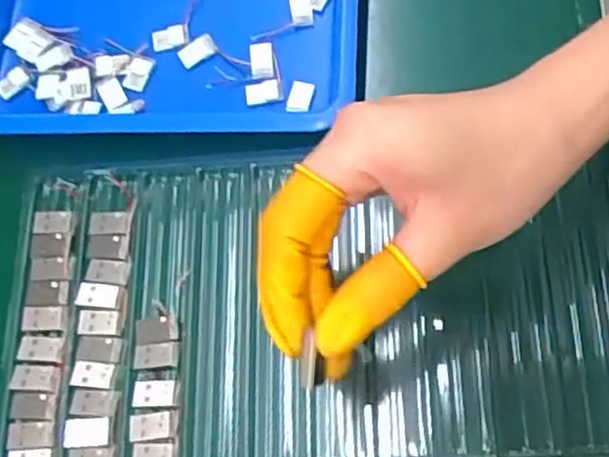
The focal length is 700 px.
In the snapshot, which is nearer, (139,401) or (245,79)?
(139,401)

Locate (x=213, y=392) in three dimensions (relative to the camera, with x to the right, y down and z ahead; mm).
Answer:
(-42, 76, 336)

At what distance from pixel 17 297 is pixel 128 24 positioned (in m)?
0.159

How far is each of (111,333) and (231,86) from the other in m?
0.141

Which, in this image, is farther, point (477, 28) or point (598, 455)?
point (477, 28)

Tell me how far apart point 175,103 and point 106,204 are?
63 millimetres

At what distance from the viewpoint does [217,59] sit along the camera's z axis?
0.388m

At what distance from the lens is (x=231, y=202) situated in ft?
1.185

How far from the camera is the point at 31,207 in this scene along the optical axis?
0.376 m

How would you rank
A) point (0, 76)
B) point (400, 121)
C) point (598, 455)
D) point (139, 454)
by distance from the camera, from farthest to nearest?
point (0, 76) → point (139, 454) → point (598, 455) → point (400, 121)

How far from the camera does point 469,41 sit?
14.83 inches

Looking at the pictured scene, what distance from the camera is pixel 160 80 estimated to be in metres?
0.391

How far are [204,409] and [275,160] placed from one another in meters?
0.126

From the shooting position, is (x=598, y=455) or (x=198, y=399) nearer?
(x=598, y=455)

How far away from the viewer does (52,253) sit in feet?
1.203

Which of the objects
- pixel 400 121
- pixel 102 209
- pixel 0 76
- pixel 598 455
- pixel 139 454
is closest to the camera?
pixel 400 121

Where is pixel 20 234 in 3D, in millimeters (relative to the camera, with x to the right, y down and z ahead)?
(-142, 3, 373)

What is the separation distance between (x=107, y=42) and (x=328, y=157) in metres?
0.232

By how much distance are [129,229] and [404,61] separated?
0.171m

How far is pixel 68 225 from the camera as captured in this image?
0.371 metres

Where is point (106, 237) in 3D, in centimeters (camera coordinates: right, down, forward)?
(-9.8, 0.4, 36.5)

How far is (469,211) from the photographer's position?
0.226 m

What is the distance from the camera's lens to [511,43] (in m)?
0.372
